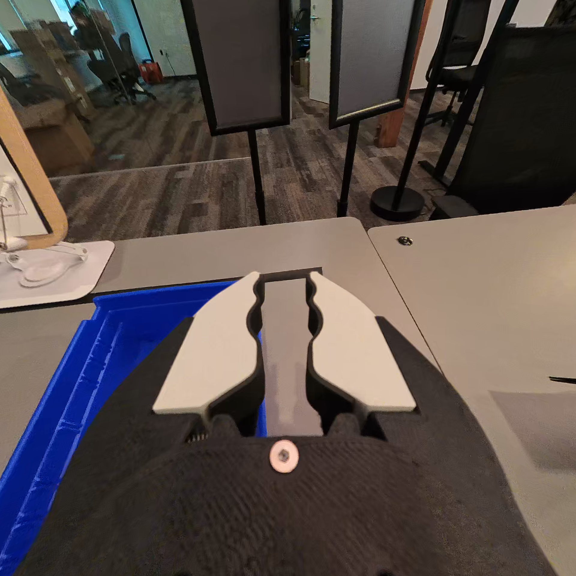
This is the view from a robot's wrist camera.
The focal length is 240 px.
1. Depth to the spot at pixel column 106, row 293, please. In cm, please.
about 45.0 centimeters
2. Depth to the spot at pixel column 244, row 82, please. In cm, please.
about 64.3 centimeters
3. Depth to the spot at pixel column 268, row 432, please. In cm, please.
about 29.7 centimeters
4. Depth to the spot at pixel column 466, row 473, please. In cm, please.
about 5.1 centimeters
5. Depth to the spot at pixel column 537, row 199, please. In cm, please.
about 87.6 centimeters
6. Depth to the spot at pixel column 322, row 325, please. In cm, please.
about 9.1 centimeters
7. What's the straight distance from the spot at pixel column 466, row 473 over to the spot at pixel column 244, row 82? In cm, please.
about 84.8 centimeters
